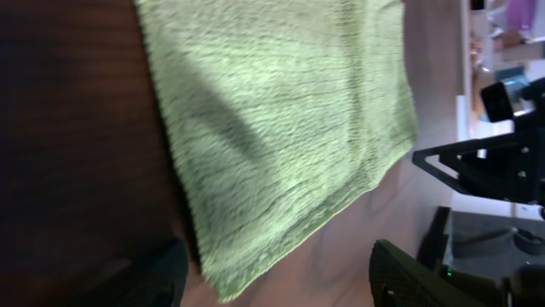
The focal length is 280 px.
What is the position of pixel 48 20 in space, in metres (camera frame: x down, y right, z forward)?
(-0.034, -0.057, 0.069)

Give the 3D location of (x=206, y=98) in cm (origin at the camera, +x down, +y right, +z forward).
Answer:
(-2.1, -2.6, 10.6)

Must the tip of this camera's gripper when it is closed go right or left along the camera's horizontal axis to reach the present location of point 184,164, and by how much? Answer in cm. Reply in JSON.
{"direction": "left", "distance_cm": 3.1}

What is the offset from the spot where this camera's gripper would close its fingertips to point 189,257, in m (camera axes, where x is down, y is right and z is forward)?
(0.005, -0.031, 0.007)

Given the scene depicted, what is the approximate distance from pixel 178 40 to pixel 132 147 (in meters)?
0.04

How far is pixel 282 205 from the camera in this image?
137 millimetres

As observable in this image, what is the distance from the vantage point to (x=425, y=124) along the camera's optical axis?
0.44 meters

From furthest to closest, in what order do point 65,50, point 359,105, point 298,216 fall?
point 359,105, point 298,216, point 65,50

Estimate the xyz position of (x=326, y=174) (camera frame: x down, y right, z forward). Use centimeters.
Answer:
(1.3, 3.2, 17.4)

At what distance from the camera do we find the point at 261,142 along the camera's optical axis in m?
0.13

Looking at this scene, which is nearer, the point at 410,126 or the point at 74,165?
the point at 74,165

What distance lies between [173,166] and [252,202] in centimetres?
3.9

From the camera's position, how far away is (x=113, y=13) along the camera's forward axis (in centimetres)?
8.1

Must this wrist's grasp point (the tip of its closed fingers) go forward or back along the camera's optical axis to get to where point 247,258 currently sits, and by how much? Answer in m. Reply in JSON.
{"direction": "forward", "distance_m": 0.022}

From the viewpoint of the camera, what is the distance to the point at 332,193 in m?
0.18

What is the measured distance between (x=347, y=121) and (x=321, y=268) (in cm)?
10.1

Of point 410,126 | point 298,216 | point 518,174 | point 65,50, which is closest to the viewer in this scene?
point 65,50

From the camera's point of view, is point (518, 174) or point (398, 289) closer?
point (398, 289)

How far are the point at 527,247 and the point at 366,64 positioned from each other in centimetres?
209.2

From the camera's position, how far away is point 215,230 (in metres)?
0.10

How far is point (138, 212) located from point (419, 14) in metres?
0.46

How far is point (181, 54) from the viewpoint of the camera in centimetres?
9.8

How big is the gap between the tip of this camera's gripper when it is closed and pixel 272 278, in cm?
5.5

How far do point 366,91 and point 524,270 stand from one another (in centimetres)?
32.2

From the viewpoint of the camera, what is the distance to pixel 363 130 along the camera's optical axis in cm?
21.4

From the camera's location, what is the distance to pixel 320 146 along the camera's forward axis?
0.17 meters

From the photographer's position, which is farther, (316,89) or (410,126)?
(410,126)
